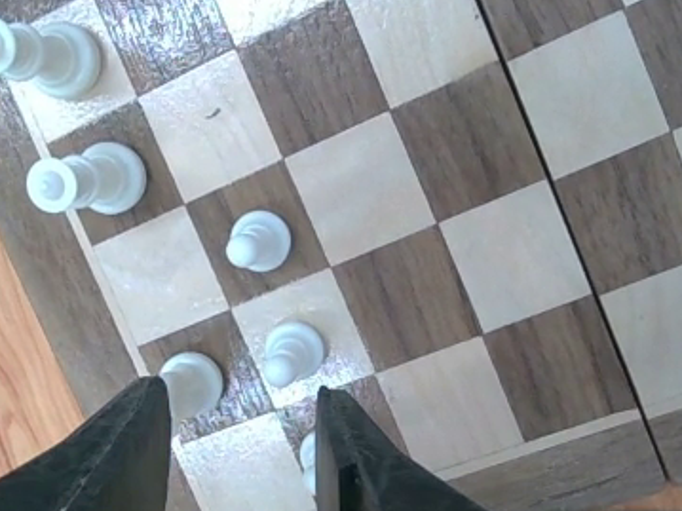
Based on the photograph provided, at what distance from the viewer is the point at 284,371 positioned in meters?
0.204

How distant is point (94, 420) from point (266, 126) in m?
0.111

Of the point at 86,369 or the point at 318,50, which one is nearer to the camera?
the point at 318,50

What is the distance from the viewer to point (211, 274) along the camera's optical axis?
0.720 ft

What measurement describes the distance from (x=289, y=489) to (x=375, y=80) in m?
0.112

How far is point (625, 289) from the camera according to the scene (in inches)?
8.09

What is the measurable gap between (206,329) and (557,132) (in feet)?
0.340

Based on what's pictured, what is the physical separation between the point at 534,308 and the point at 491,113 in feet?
0.163

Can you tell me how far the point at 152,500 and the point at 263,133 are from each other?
0.111 m

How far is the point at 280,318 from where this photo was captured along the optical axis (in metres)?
0.218

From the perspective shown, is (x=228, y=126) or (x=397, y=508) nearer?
(x=397, y=508)

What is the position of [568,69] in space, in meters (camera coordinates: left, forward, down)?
(-0.053, 0.201, -0.044)

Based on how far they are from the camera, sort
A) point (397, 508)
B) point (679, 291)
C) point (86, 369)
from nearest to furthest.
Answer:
point (397, 508), point (679, 291), point (86, 369)

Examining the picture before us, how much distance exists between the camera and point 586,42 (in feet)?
0.654

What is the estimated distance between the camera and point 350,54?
207 millimetres

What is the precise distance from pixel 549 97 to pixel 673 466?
3.82 inches

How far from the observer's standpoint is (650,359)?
8.14 inches

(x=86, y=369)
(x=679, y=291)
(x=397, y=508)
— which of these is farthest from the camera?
(x=86, y=369)

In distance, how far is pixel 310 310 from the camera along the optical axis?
217mm

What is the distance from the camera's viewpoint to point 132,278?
22.3cm

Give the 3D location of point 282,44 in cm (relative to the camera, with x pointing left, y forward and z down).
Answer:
(1.5, 20.9, -5.3)

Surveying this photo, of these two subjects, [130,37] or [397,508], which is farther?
[130,37]

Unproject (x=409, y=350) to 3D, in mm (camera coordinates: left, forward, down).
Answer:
(-17, 215, 25)
